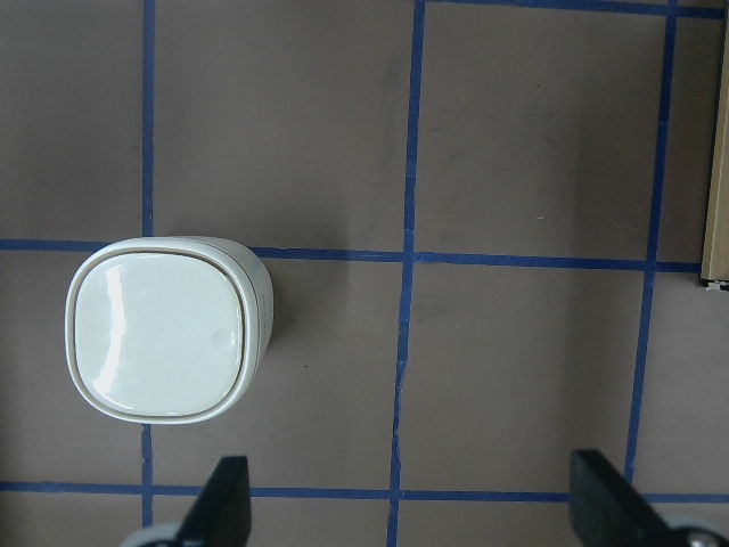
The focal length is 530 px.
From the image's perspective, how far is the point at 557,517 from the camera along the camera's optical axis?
538 millimetres

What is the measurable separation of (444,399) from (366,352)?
9.1 centimetres

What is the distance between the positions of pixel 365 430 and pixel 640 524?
1.400 ft

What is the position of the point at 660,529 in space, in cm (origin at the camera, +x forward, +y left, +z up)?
(10.9, -6.0, -5.4)

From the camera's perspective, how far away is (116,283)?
0.36m

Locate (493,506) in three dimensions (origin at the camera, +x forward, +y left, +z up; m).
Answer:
(0.533, -0.124, -0.240)

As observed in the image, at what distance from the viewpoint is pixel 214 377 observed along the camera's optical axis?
1.208 ft

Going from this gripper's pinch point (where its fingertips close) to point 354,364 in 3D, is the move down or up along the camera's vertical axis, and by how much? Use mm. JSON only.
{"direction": "down", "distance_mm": 31}

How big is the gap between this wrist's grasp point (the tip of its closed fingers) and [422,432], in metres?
0.38

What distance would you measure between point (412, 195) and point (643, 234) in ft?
0.74

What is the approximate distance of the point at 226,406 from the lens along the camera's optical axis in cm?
37.3

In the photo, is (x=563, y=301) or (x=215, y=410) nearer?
(x=215, y=410)

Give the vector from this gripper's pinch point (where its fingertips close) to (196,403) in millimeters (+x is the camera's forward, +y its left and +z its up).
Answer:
(211, 134, -34)

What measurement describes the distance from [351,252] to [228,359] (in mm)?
173

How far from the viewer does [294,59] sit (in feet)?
1.56

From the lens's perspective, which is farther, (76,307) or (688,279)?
(688,279)

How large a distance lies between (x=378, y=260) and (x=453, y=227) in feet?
0.26

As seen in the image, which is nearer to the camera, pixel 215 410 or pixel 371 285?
pixel 215 410

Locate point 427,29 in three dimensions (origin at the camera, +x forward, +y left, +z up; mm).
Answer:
(477, -51, 218)

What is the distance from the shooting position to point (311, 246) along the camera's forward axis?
0.50 metres

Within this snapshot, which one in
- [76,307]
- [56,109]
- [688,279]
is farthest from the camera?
[688,279]

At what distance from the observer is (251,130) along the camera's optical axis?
48.0 cm

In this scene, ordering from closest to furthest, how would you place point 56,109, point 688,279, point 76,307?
1. point 76,307
2. point 56,109
3. point 688,279

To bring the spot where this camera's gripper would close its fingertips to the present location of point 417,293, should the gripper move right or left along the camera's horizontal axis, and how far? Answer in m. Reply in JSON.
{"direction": "right", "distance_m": 0.033}

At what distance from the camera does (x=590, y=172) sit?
499 millimetres

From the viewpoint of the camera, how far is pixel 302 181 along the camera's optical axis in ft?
1.60

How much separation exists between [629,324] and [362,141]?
31.5cm
